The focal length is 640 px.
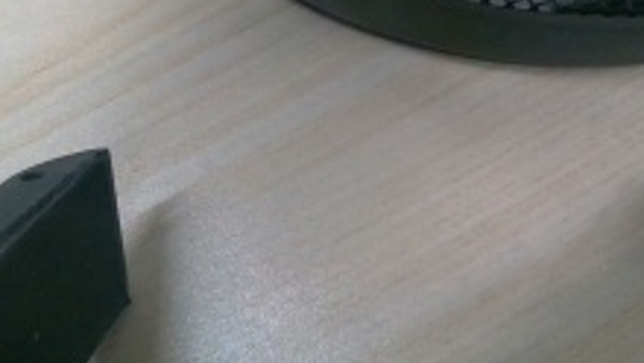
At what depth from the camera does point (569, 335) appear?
0.10m

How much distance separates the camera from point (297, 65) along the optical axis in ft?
0.40

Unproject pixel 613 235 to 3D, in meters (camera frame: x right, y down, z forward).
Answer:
(0.049, 0.009, 0.105)

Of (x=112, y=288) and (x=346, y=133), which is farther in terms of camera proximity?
(x=346, y=133)

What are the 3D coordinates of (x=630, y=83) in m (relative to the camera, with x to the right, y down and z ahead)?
(0.059, -0.019, 0.116)

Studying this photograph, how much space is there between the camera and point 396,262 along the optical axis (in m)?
0.11

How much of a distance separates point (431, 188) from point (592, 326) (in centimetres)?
3.4

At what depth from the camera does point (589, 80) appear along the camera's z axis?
0.383 ft

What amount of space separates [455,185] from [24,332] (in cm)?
6.9

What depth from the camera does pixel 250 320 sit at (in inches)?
4.09

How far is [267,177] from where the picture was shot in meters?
0.11

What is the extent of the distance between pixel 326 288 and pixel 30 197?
0.158 feet

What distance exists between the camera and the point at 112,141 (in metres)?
0.12

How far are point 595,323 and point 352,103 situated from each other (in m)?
0.06

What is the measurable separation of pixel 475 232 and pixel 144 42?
0.239 feet

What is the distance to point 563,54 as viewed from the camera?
112 mm

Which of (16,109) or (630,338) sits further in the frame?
(16,109)

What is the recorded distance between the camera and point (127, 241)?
0.361 feet

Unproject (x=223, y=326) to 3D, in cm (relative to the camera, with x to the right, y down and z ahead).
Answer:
(-1.5, 2.3, 10.4)

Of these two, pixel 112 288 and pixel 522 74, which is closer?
pixel 112 288
